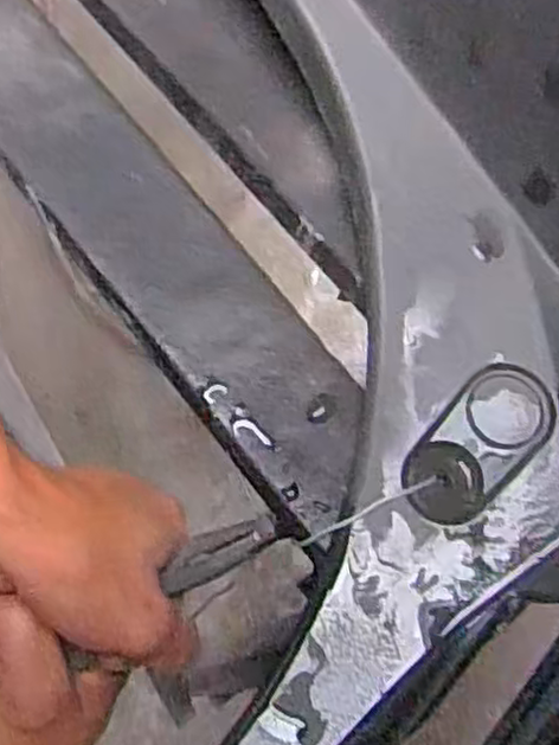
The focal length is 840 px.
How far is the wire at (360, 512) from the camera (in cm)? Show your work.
Edge pixels: (300, 544), (436, 476)
Actual size ≈ 5.1 cm
Size in the image = √((436 − 300)² + (544 − 476)²) = 152 px
Depth = focal length × actual size ÷ size in the image = 840 × 5.1 ÷ 152 = 28.2 cm
